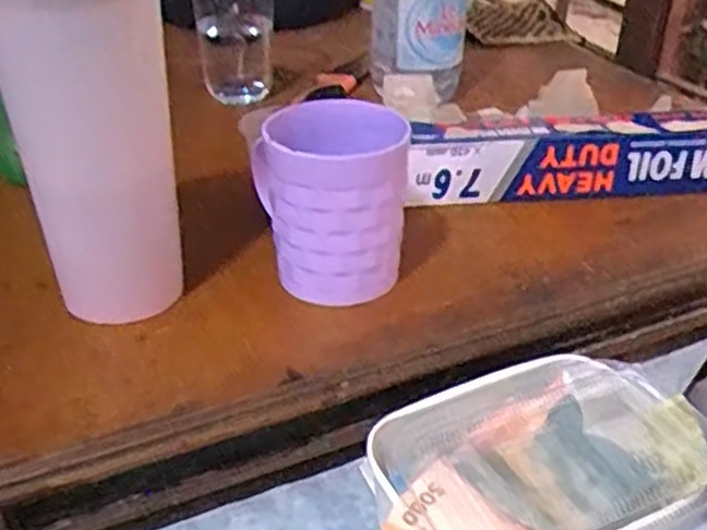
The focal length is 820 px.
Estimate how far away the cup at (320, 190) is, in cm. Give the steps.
Edges: (329, 100), (329, 307)
Actual span ~ 12.6 cm
Span in the image = 307 - 100 = 207 px
Depth = focal length * actual span / span in the image = 820 * 12.6 / 207 = 49.9 cm
